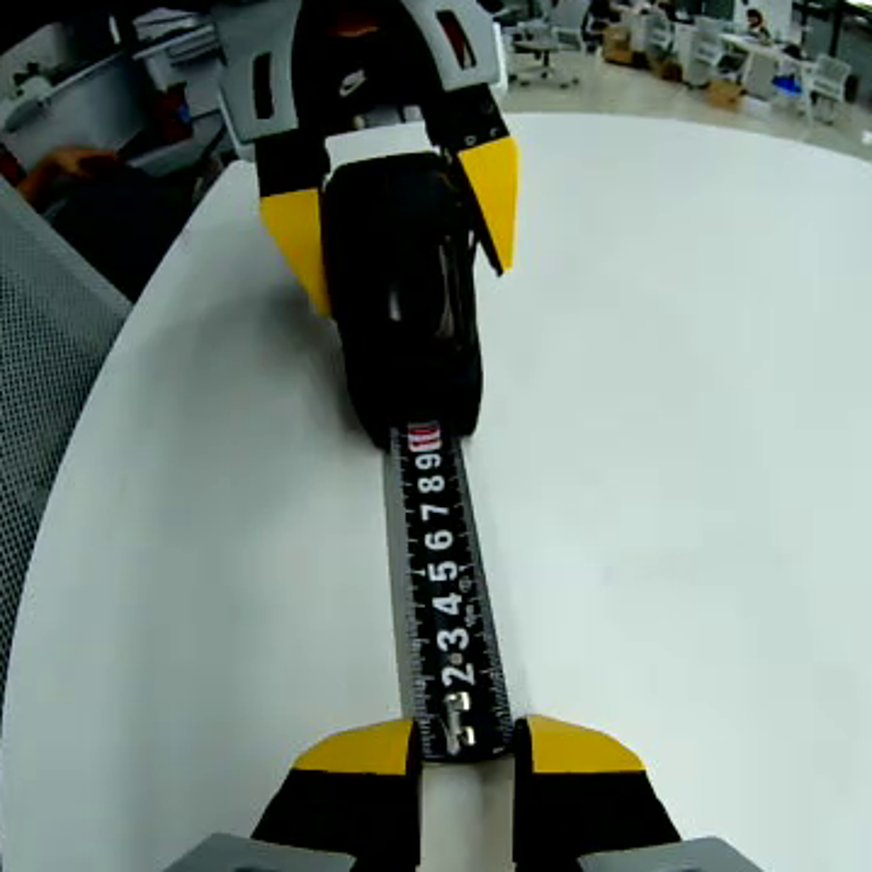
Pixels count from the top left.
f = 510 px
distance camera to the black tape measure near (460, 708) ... 0.115 m
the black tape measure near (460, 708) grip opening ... 0.022 m
